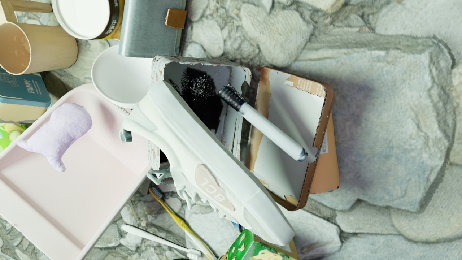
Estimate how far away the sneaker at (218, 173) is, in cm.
38.6
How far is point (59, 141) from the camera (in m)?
0.514
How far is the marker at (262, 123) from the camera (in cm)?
39.5
